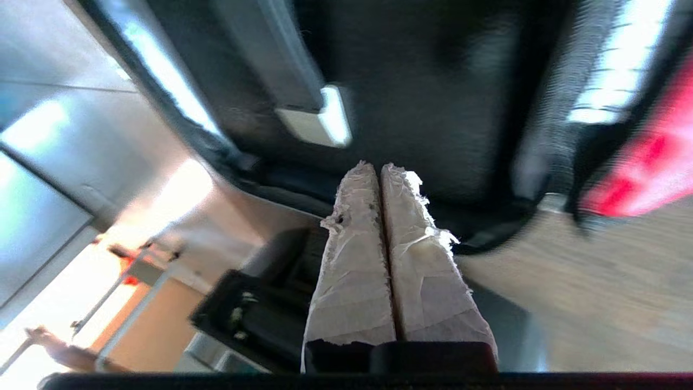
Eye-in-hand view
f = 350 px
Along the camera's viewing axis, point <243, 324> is 41.5 centimetres out.
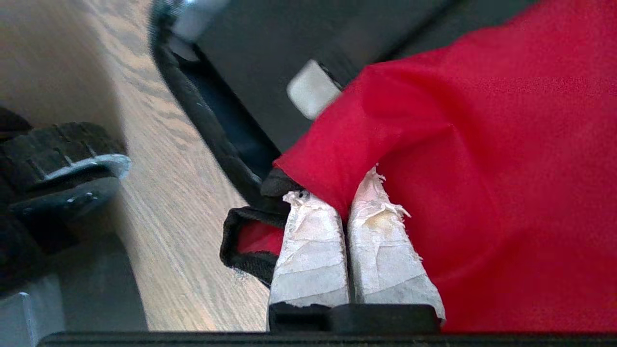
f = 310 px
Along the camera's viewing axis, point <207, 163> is 37.6 centimetres out.
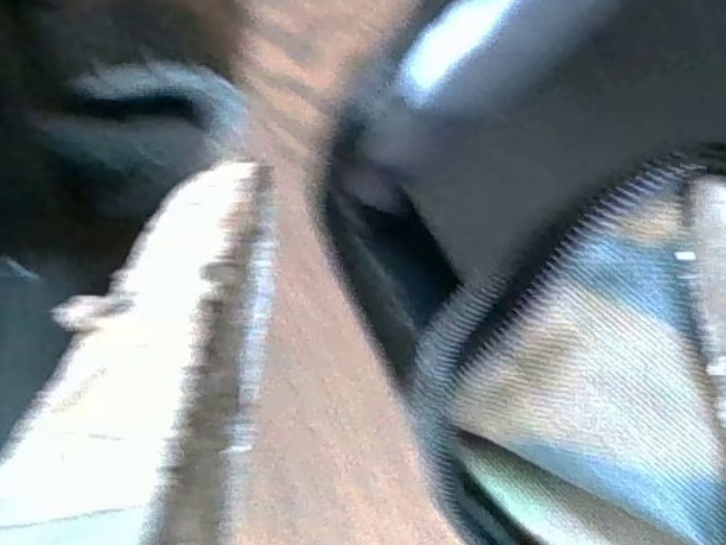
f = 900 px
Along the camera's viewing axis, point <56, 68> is 39.5 centimetres out.
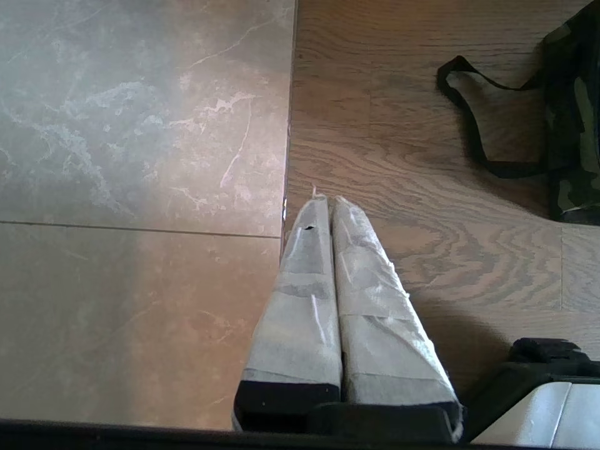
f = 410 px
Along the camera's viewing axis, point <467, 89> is 62.8 centimetres out.
